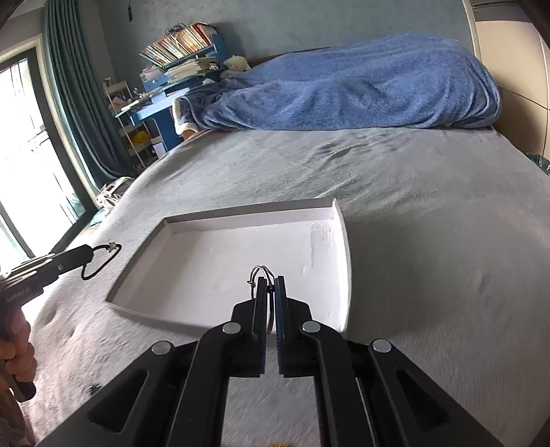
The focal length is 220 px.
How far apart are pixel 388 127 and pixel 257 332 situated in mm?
790

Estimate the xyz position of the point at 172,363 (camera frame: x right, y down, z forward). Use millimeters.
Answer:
(-34, 46, 58)

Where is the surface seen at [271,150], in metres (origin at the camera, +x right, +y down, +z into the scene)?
(-0.010, -0.208, 0.613)

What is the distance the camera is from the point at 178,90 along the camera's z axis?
1167 mm

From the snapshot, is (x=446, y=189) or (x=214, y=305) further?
(x=446, y=189)

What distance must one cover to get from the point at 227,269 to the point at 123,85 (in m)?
2.379

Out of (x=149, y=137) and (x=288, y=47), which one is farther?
(x=149, y=137)

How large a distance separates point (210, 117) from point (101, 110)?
150.5 cm

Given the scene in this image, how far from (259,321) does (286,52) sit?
5.609 ft

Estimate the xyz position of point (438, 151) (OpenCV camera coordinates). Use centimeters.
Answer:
(41.0, -18.3, 43.1)

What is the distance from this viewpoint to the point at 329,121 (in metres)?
0.736

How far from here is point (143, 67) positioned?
1433 millimetres

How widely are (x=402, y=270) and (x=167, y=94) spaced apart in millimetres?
1598

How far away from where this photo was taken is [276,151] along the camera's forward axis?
1.945 ft

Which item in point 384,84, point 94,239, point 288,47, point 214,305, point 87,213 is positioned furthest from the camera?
point 87,213

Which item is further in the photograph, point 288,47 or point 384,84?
point 288,47

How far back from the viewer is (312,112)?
2.456ft

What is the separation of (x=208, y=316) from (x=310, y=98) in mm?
787

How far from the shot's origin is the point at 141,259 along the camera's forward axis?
30.5cm

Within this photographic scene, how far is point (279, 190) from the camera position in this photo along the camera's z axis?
0.422m

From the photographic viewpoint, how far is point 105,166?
149.3 centimetres

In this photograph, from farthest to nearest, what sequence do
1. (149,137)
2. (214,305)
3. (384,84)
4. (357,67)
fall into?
1. (149,137)
2. (357,67)
3. (384,84)
4. (214,305)

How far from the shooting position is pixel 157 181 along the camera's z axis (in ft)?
1.994
